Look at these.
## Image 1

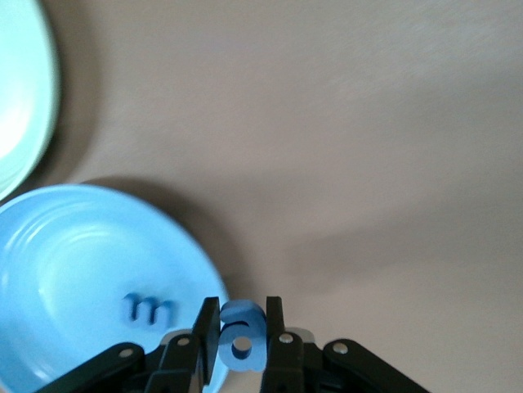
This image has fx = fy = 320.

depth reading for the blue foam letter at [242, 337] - 14 centimeters
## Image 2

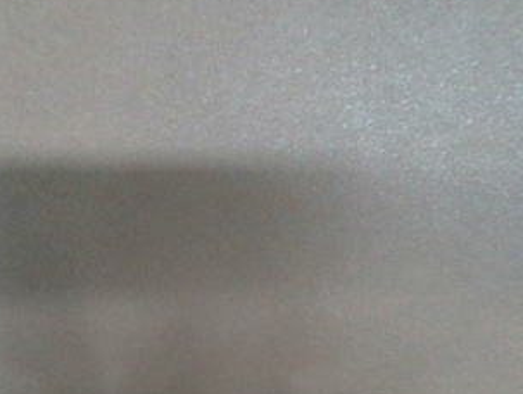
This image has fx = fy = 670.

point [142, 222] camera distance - 15 centimeters
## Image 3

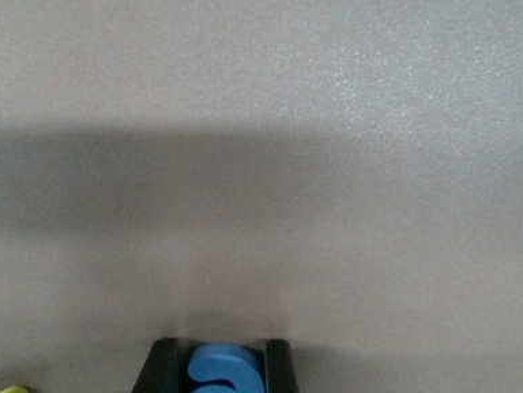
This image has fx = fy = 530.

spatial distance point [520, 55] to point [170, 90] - 10 centimeters
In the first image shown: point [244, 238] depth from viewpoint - 22 centimeters
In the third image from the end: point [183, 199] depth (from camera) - 22 centimeters
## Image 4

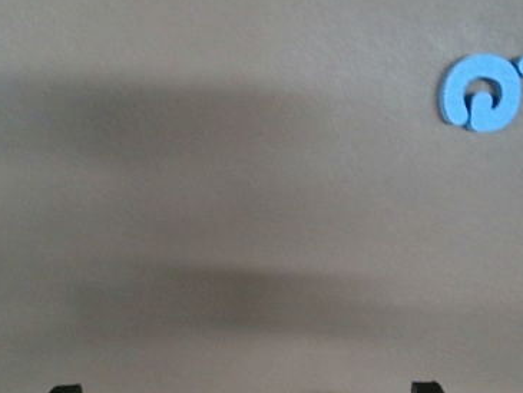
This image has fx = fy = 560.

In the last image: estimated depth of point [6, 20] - 23 centimeters
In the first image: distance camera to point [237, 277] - 23 centimeters
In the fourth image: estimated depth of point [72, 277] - 25 centimeters
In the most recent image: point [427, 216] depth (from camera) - 24 centimeters
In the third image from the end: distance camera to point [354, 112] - 15 centimeters
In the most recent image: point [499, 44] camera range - 22 centimeters
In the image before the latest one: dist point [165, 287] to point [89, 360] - 3 centimeters
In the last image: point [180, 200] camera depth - 24 centimeters
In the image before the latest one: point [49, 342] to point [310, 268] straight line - 8 centimeters
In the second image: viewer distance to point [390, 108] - 15 centimeters
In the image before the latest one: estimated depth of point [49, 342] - 16 centimeters
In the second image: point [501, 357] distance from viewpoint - 15 centimeters
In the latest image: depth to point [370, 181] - 24 centimeters
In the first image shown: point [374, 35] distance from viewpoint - 19 centimeters
